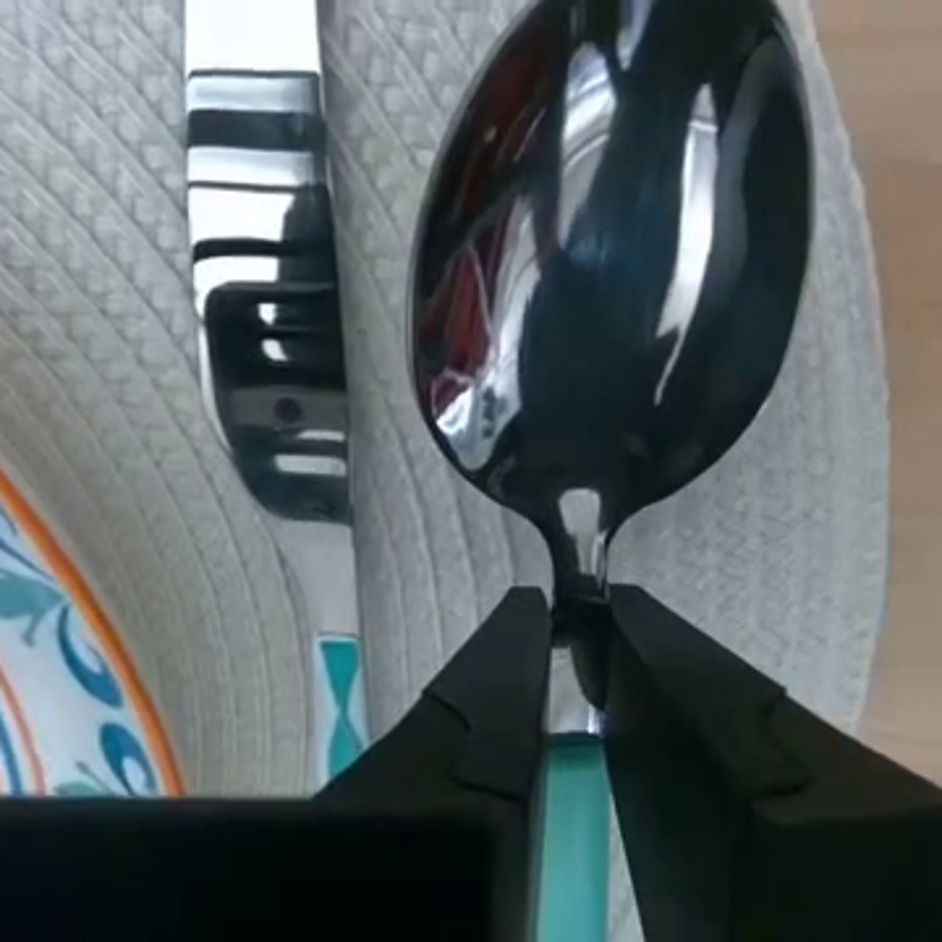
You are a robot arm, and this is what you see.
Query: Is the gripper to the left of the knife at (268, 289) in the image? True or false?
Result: False
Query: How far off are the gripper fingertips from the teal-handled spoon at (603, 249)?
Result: I estimate 49 mm.
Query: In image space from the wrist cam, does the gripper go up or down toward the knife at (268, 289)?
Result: Go up to aim at the knife at (268, 289).
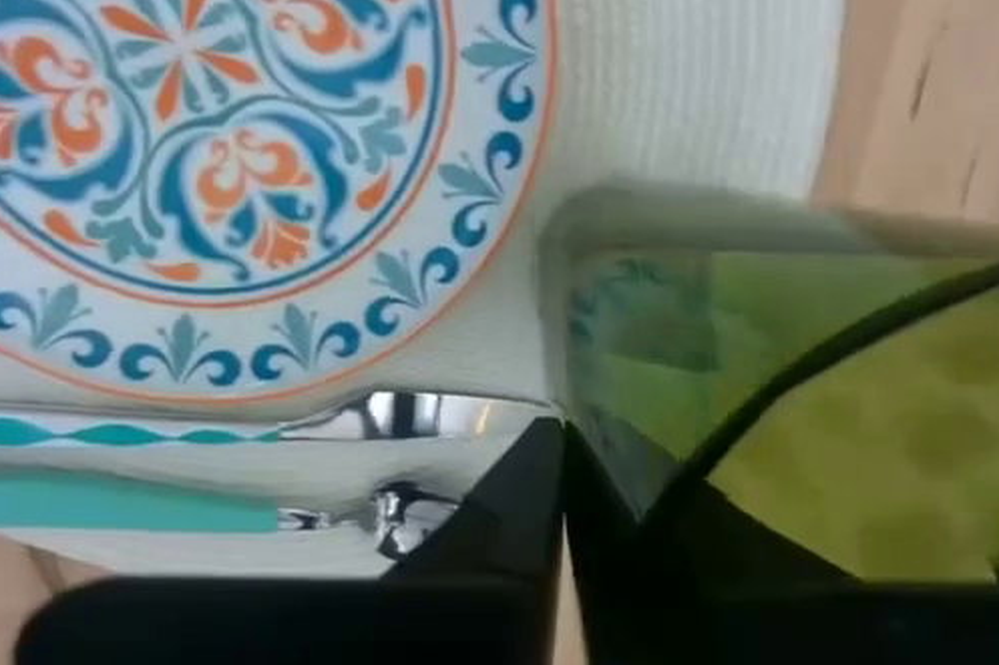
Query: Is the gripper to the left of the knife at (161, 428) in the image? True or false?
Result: False
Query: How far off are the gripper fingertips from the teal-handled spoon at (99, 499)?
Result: I estimate 188 mm.
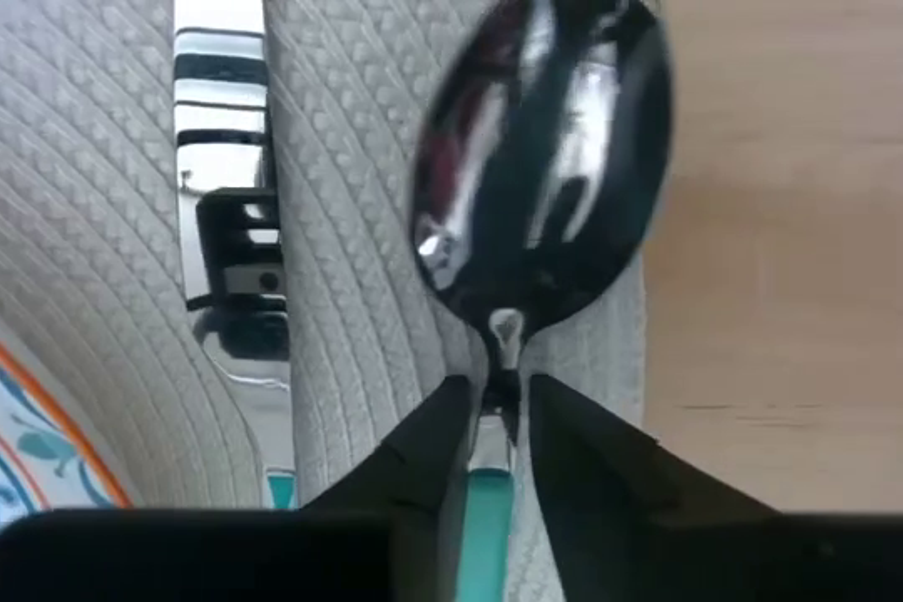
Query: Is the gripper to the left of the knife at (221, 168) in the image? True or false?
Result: False
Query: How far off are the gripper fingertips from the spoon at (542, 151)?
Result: I estimate 52 mm.
